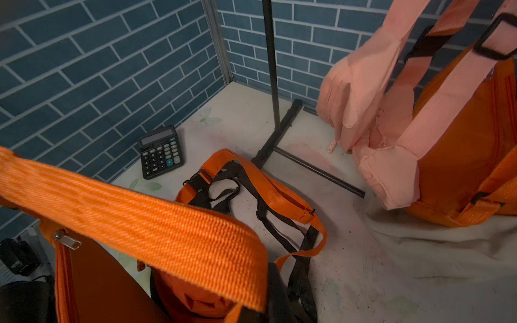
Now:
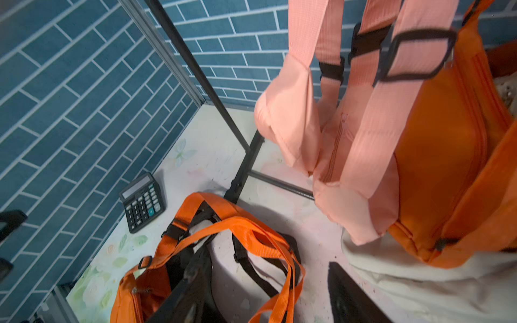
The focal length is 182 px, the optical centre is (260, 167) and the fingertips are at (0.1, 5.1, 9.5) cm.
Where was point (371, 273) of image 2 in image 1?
[393, 237]
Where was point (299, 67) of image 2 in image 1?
[391, 37]
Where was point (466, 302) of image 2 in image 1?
[482, 253]
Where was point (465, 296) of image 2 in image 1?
[480, 249]
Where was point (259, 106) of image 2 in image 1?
[336, 69]
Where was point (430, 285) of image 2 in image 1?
[449, 244]
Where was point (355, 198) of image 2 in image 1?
[408, 158]
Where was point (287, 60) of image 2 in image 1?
[379, 31]
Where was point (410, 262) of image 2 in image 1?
[431, 227]
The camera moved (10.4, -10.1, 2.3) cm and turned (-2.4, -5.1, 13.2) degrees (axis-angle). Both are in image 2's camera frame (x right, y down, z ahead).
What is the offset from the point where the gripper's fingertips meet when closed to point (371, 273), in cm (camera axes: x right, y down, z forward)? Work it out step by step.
In image 1: (393, 237)
Lens distortion: small
Corrected for the turn = (393, 237) rotated by (2.4, 5.1, -13.2) degrees = (431, 197)
Disparity in y = 197 − 273 = -76 px
Pixels from centre = 197 − 167 = 30 px
Depth = (focal length × move down − pixels from centre × move ahead) ÷ disparity = (182 × (-10.1) − 30 × 2.3) ÷ (-76) = (-1838.2 − 69) ÷ (-76) = -1907.2 ÷ (-76) = 25.1 cm
Right of the camera ≈ 15.3 cm
Down from the camera ≈ 13.6 cm
Offset = (right, down, depth) − fingertips = (15.3, 13.6, 25.1) − (0.1, 5.1, 9.5) = (15.2, 8.5, 15.6) cm
Between the fingers? no
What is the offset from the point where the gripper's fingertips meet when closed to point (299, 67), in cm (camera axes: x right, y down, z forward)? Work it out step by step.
In image 1: (391, 37)
Lens distortion: small
Corrected for the turn = (391, 37) rotated by (2.4, 5.1, -13.2) degrees = (384, -16)
Disparity in x = 384 − 299 = 85 px
Pixels from centre = 384 − 260 = 124 px
Depth = (focal length × move right − pixels from centre × move ahead) ÷ disparity = (182 × 10.4 − 124 × 2.3) ÷ 85 = (1892.8 − 285.2) ÷ 85 = 1607.6 ÷ 85 = 18.9 cm
Right of the camera ≈ 4.0 cm
Down from the camera ≈ -9.7 cm
Offset = (right, down, depth) − fingertips = (4.0, -9.7, 18.9) − (0.1, 5.1, 9.5) = (3.9, -14.8, 9.4) cm
Between the fingers? no
